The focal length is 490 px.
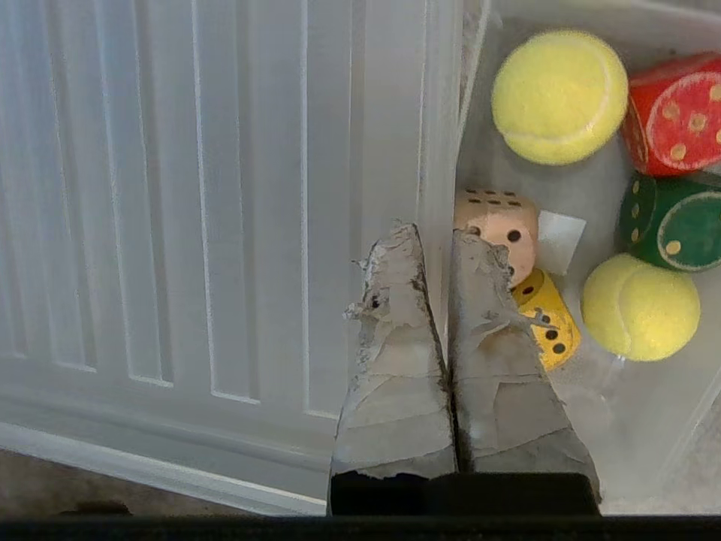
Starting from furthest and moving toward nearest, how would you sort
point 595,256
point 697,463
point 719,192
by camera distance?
point 697,463 → point 595,256 → point 719,192

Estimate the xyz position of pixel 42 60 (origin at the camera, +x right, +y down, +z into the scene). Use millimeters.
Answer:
(-138, -91, 216)

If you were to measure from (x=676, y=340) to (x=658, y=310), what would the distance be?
0.023 m

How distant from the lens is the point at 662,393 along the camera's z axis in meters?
0.312

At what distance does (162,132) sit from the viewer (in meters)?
0.215

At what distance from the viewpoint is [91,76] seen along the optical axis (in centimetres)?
21.4

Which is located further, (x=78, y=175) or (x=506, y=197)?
(x=506, y=197)

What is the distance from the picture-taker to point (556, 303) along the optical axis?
283mm

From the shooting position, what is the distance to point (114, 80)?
0.212m

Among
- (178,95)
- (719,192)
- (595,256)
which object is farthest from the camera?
(595,256)

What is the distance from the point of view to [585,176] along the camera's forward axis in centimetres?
29.8

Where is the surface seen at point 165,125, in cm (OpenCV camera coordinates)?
(-8.4, -6.3, 21.4)

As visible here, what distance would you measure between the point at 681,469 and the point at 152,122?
461mm

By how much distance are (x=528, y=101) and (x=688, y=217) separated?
10.9 centimetres

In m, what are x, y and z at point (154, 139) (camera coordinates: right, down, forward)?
(-0.091, -0.058, 0.217)

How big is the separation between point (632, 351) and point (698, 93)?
14.7 cm

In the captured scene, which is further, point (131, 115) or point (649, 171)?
point (649, 171)

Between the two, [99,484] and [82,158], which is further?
[99,484]

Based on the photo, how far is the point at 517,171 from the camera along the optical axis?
0.998 ft

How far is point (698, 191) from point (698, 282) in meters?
0.070

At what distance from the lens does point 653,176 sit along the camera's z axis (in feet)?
0.853

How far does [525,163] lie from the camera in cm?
30.1

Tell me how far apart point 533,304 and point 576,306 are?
7.4 centimetres
